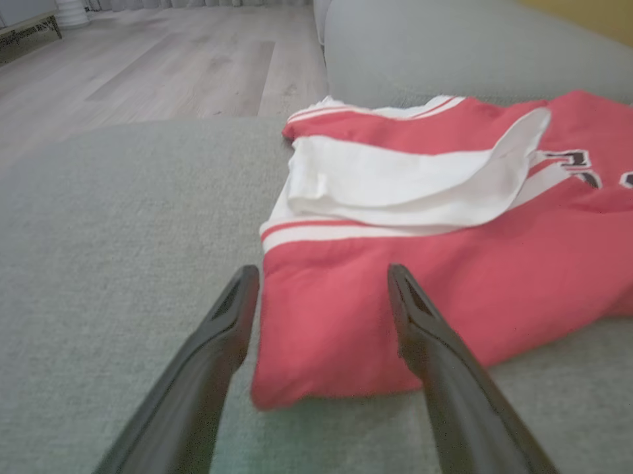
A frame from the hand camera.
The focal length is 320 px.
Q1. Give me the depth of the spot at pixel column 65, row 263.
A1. around 15.5 cm

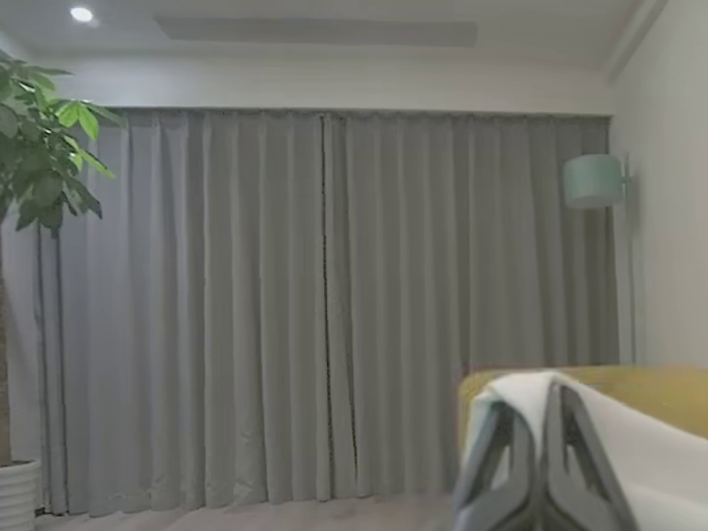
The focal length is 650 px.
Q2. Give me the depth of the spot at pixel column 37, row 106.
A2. around 298.9 cm

